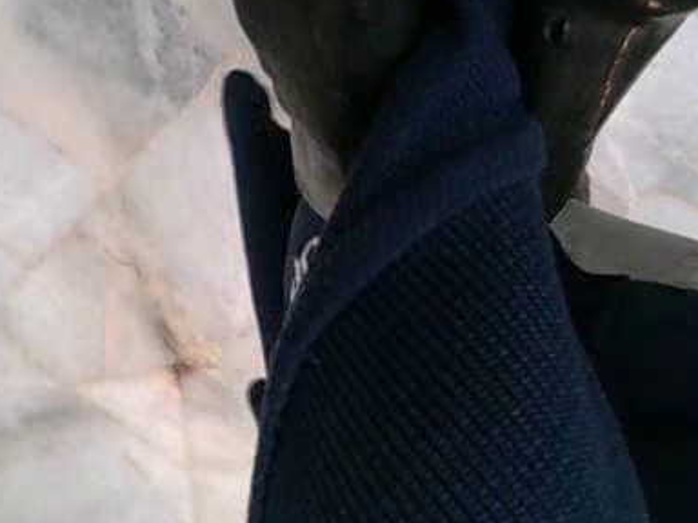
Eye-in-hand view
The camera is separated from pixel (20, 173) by 81 cm.
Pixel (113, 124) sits 81 cm from the camera.
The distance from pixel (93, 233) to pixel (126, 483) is 36 cm.
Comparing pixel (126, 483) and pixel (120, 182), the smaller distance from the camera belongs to pixel (120, 182).
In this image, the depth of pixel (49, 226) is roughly 85 cm.
